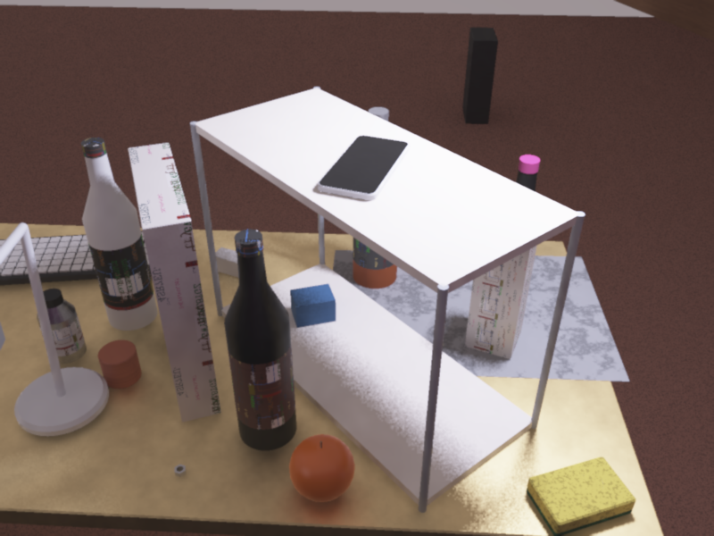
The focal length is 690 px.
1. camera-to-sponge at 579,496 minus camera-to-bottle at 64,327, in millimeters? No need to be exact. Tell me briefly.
-183 mm, approximately.
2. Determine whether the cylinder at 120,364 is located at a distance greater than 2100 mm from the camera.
Nope.
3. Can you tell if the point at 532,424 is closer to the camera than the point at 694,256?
Yep.
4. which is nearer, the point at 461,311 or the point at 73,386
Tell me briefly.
The point at 73,386, by the look of it.
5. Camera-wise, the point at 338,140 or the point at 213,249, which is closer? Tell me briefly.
The point at 338,140 sits closer.
